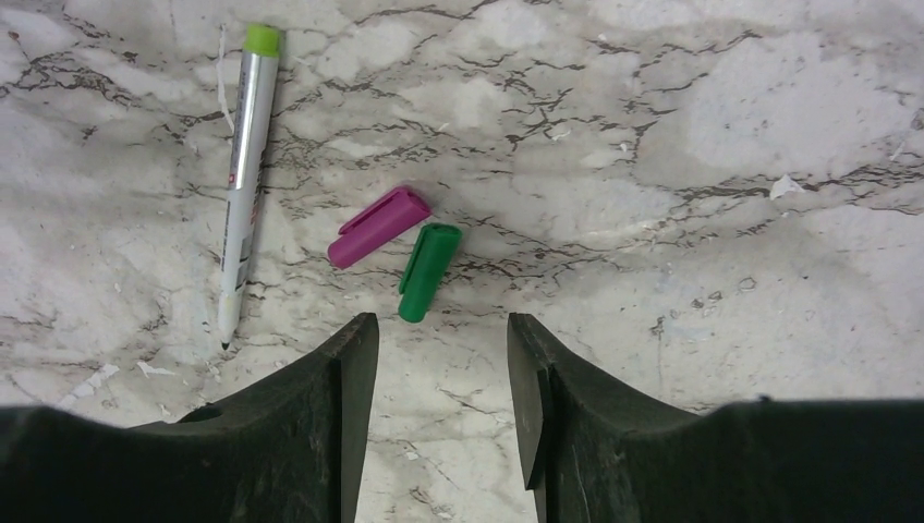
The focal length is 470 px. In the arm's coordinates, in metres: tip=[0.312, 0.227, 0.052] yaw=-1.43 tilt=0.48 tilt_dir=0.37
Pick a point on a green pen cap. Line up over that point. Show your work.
Green pen cap: pixel (440, 236)
Spot straight below the gripper: (458, 271)
Offset right in the picture: about -0.004 m
Offset up in the picture: about 0.019 m
Picture right, in the arm's axes = (cos(yaw), sin(yaw)) = (cos(-1.43), sin(-1.43)) = (0.140, -0.990)
Picture up, in the arm's axes = (-sin(yaw), cos(yaw)) = (0.990, 0.140)
Move = offset right * picture right + offset up * picture up = -0.004 * (0.140, -0.990) + 0.019 * (0.990, 0.140) = (0.018, 0.007) m
Goal = tip + move = (0.312, 0.227) + (0.018, 0.007) = (0.330, 0.234) m
Distance to move = sqrt(0.018^2 + 0.007^2) = 0.019 m
Lined up already (within 0.02 m)? 0.019 < 0.02, so yes
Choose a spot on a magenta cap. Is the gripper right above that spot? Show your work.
Magenta cap: pixel (399, 211)
Spot straight below the gripper: (458, 271)
Offset right in the picture: about -0.019 m
Offset up in the picture: about 0.028 m
Picture right, in the arm's axes = (cos(yaw), sin(yaw)) = (cos(-1.43), sin(-1.43)) = (0.140, -0.990)
Picture up, in the arm's axes = (-sin(yaw), cos(yaw)) = (0.990, 0.140)
Move = offset right * picture right + offset up * picture up = -0.019 * (0.140, -0.990) + 0.028 * (0.990, 0.140) = (0.025, 0.023) m
Goal = tip + move = (0.312, 0.227) + (0.025, 0.023) = (0.337, 0.250) m
Distance to move = sqrt(0.025^2 + 0.023^2) = 0.034 m
Lined up (within 0.02 m)? 0.034 >= 0.02, so no
